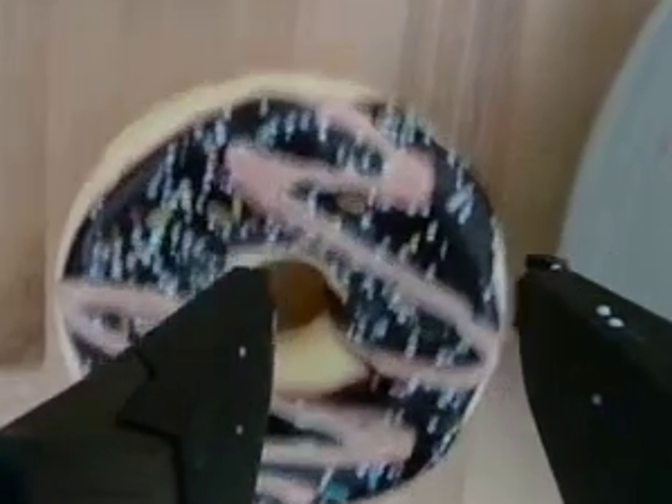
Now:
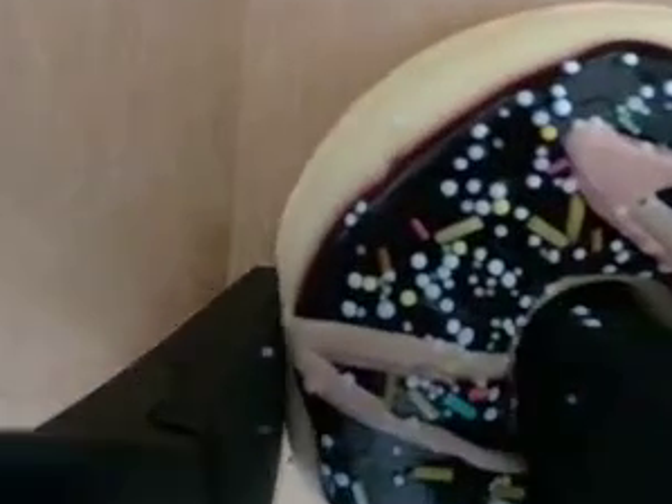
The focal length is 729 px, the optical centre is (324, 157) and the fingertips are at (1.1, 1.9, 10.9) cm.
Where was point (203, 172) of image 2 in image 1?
[22, 199]
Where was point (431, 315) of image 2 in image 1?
[146, 275]
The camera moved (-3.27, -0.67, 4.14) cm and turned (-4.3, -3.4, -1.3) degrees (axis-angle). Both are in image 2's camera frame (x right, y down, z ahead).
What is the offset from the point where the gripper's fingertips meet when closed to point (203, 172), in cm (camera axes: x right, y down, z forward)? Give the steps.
Same point in image 1: (22, 199)
Lens distortion: small
With the camera's turn undone = (22, 199) rotated by (4.3, 3.4, 1.3) degrees = (72, 138)
Disparity in x = 72 − 203 = -131 px
Pixels from centre = 72 − 324 = -252 px
Depth = (focal length × move right − pixels from centre × move ahead) ÷ disparity = (729 × (-3.27) − (-252) × 4.14) ÷ (-131) = (-2383.83 − (-1043.28)) ÷ (-131) = -1340.55 ÷ (-131) = 10.2 cm
Right of the camera = (x − centre x) × depth ÷ focal length = (203 − 324) × 10.2 ÷ 729 = -1.7 cm
Down from the camera = (y − centre y) × depth ÷ focal length = (172 − 157) × 10.2 ÷ 729 = 0.2 cm
From the fingertips = (right, down, depth) − fingertips = (-1.7, 0.2, 10.2) − (1.1, 1.9, 10.9) = (-2.8, -1.7, -0.7) cm
Between the fingers? maybe
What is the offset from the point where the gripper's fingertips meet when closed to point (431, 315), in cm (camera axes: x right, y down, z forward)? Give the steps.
Same point in image 1: (146, 275)
Lens distortion: small
With the camera's turn undone = (146, 275) rotated by (4.3, 3.4, 1.3) degrees = (191, 215)
Disparity in x = 191 − 431 = -240 px
Pixels from centre = 191 − 324 = -133 px
Depth = (focal length × move right − pixels from centre × move ahead) ÷ disparity = (729 × (-3.27) − (-133) × 4.14) ÷ (-240) = (-2383.83 − (-550.62)) ÷ (-240) = -1833.21 ÷ (-240) = 7.6 cm
Right of the camera = (x − centre x) × depth ÷ focal length = (431 − 324) × 7.6 ÷ 729 = 1.1 cm
Down from the camera = (y − centre y) × depth ÷ focal length = (315 − 157) × 7.6 ÷ 729 = 1.6 cm
From the fingertips = (right, down, depth) − fingertips = (1.1, 1.6, 7.6) − (1.1, 1.9, 10.9) = (0.0, -0.3, -3.3) cm
Between the fingers? maybe
